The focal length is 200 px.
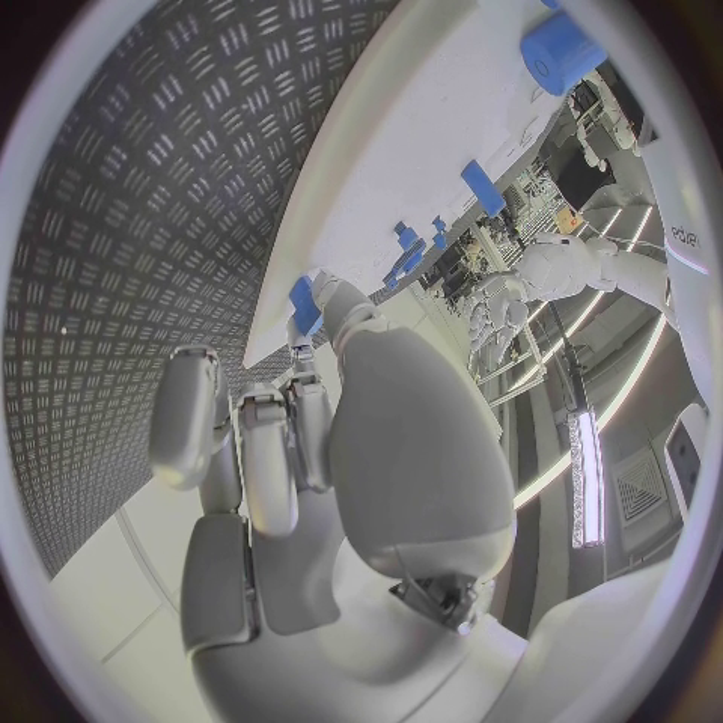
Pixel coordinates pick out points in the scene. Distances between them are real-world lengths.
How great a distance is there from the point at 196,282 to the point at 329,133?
67 mm

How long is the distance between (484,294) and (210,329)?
1.339 ft

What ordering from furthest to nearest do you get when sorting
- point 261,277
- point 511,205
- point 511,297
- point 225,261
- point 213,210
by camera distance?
point 511,205 → point 511,297 → point 261,277 → point 225,261 → point 213,210

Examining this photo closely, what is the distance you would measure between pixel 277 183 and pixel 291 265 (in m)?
0.04

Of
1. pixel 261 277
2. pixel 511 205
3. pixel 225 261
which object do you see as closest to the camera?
pixel 225 261

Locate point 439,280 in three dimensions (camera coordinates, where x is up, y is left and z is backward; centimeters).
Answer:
(63.6, -82.5, -186.3)

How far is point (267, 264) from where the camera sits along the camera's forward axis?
3.71 inches

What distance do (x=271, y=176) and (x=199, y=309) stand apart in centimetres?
5.7

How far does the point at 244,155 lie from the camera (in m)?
0.04

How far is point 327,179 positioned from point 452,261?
196.9cm

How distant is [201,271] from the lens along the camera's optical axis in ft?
0.21

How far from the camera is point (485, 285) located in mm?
330

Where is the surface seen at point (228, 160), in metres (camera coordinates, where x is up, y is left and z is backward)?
(0.047, 0.037, -0.041)

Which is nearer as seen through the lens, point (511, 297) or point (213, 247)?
point (213, 247)

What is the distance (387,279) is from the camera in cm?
29.5

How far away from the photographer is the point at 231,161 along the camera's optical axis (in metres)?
0.04

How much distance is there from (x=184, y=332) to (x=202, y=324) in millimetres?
10

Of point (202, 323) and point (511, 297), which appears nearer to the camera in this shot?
point (202, 323)

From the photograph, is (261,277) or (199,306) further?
(261,277)

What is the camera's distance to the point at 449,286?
1.79 metres

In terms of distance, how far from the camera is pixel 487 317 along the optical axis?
1.071 feet

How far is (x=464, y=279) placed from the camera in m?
1.69

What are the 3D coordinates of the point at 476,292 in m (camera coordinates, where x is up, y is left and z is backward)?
(0.103, -0.228, -0.337)
